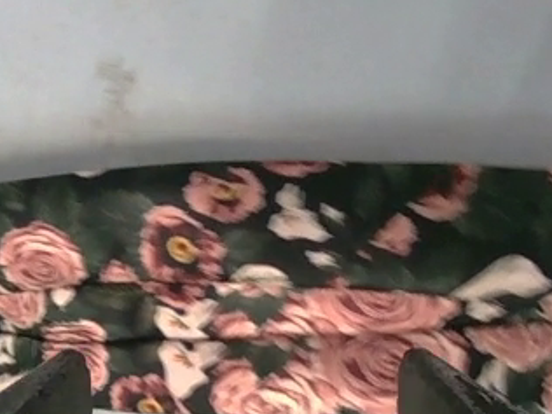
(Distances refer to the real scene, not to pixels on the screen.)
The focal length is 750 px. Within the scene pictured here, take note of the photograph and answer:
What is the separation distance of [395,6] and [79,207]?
0.093 m

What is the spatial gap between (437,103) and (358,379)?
0.073 metres

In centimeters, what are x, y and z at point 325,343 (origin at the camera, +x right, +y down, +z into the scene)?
(1.3, 3.6, 19.7)

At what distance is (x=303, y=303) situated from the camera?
0.194m

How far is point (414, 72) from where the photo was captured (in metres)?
0.183

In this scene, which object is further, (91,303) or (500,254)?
(91,303)

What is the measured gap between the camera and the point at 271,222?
0.189 m

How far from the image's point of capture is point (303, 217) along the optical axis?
18.8cm

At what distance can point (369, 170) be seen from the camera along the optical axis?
0.609 ft

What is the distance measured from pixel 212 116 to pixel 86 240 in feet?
0.153

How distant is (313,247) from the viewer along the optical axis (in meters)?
0.189

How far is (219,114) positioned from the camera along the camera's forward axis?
7.61 inches

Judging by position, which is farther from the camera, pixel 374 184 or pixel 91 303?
pixel 91 303

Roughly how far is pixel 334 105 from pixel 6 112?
8.8cm

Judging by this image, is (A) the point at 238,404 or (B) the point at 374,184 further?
(A) the point at 238,404

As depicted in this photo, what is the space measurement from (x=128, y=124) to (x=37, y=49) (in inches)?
1.21

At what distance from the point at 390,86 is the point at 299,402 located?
8.7 centimetres

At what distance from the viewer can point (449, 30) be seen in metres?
0.180

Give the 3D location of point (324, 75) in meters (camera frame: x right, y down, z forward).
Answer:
(0.011, -0.031, 0.187)

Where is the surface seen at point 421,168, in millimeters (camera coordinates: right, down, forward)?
(35, -9, 184)

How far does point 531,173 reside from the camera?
0.584 feet
